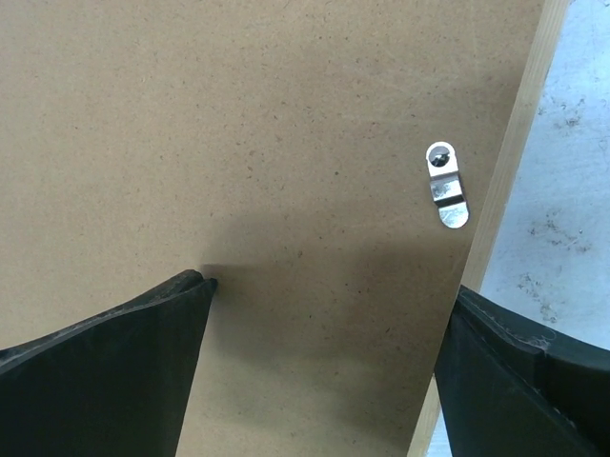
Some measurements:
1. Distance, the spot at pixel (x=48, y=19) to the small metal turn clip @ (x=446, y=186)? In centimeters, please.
16.3 cm
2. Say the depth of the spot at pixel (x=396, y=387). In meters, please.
0.122 m
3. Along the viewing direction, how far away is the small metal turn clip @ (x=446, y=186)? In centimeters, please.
10.5 cm
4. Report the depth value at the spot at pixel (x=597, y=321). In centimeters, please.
19.4 cm
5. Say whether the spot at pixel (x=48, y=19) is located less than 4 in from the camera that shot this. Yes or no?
no
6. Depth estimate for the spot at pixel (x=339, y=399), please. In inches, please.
5.1 in
